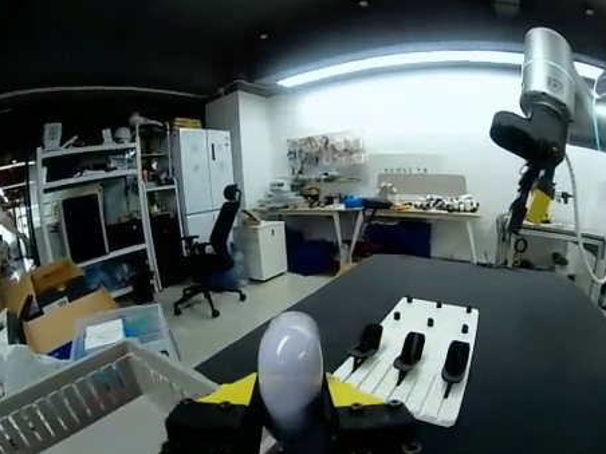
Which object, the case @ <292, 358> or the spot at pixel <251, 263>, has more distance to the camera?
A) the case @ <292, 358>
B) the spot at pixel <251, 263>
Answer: B
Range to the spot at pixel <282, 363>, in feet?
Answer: 0.3 ft
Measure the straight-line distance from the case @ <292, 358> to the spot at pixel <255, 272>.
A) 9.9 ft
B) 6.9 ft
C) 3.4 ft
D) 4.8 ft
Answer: A
